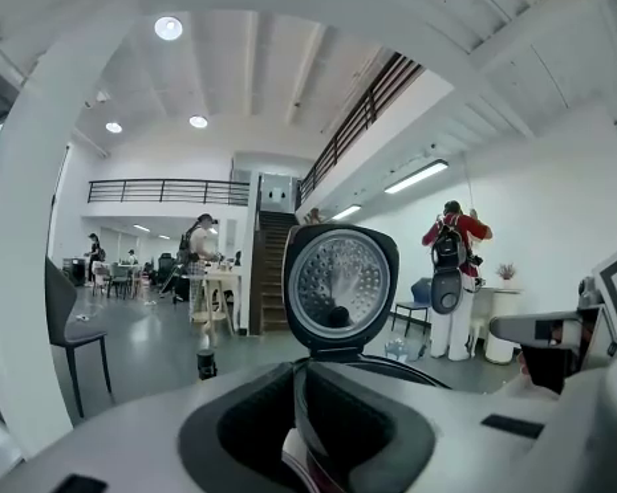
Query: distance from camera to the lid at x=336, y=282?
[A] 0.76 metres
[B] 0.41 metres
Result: [B]
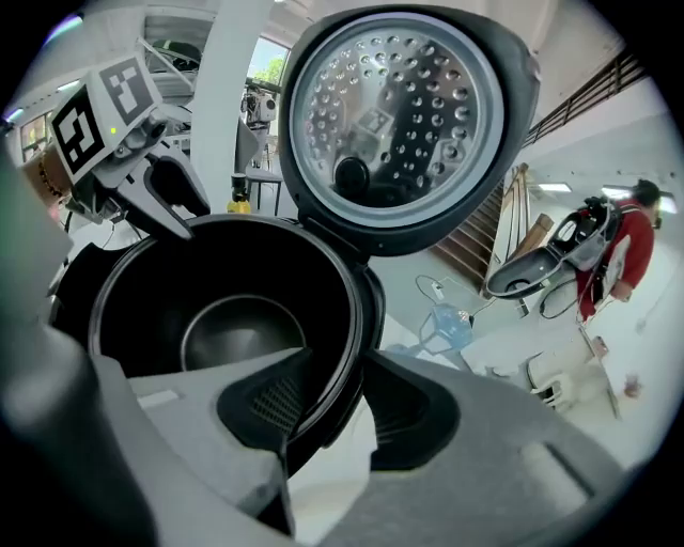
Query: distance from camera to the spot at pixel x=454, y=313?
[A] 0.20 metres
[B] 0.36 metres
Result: [A]
